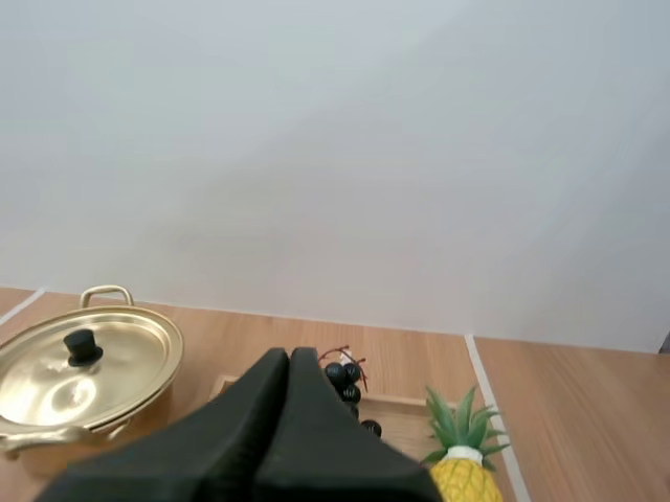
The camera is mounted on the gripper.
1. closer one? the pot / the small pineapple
The small pineapple is closer to the camera.
